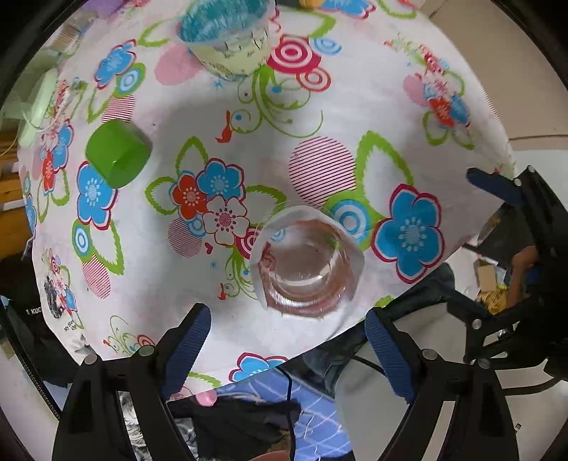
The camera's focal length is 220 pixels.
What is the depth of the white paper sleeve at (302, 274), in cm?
12.0
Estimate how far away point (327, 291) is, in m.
0.122
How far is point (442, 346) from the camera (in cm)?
24.8
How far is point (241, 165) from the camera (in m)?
0.172
